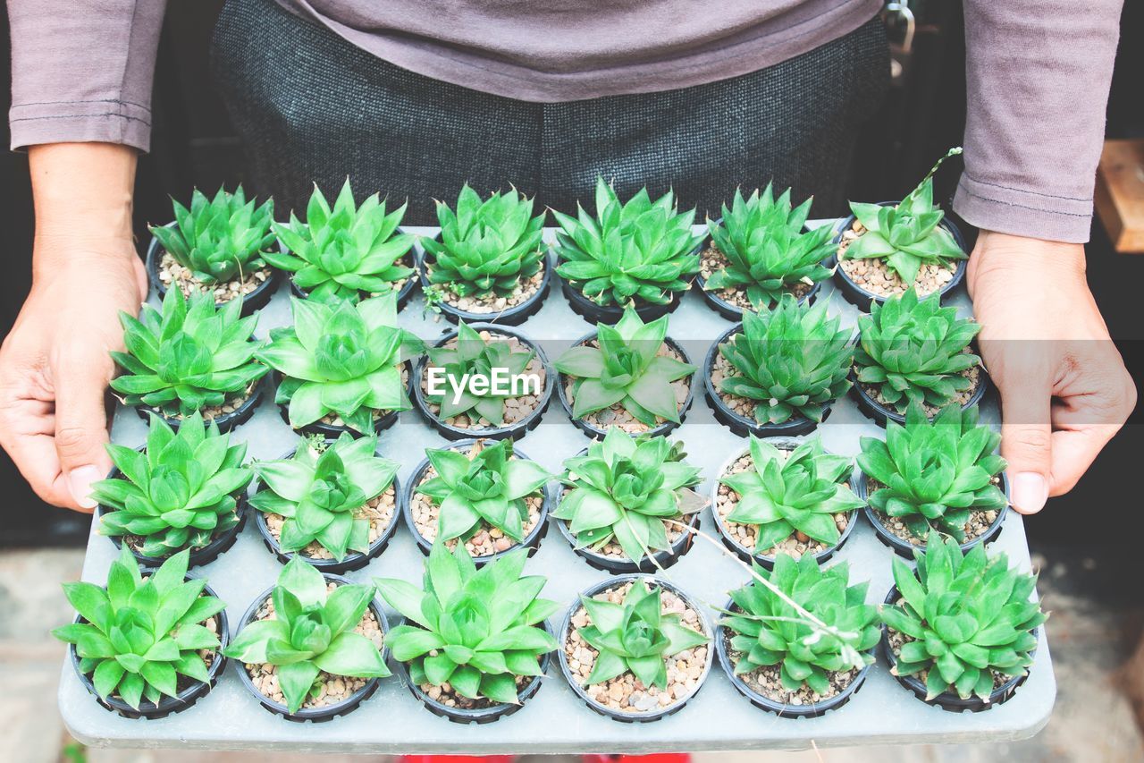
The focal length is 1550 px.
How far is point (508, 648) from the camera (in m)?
0.70
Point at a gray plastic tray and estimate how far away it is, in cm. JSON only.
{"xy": [567, 579], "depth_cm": 76.2}
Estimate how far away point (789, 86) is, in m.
0.90
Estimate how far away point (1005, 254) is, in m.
0.83
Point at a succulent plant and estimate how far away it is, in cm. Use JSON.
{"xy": [470, 623], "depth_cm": 69.5}
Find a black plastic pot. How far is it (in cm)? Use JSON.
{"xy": [164, 700], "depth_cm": 70.9}
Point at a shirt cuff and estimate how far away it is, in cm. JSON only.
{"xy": [80, 123], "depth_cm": 83.6}
